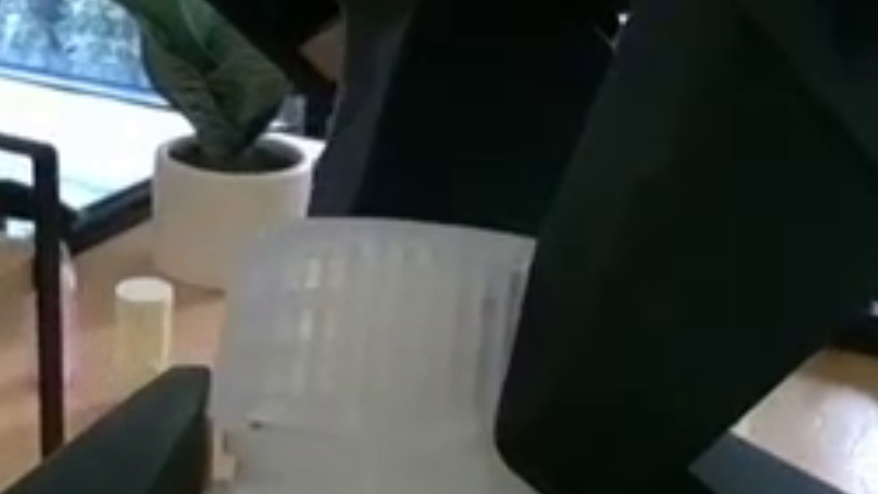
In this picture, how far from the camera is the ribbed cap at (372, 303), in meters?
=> 0.089 meters.
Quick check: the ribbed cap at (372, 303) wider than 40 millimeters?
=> No.
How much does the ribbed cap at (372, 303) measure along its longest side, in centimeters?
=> 2.4 centimeters.
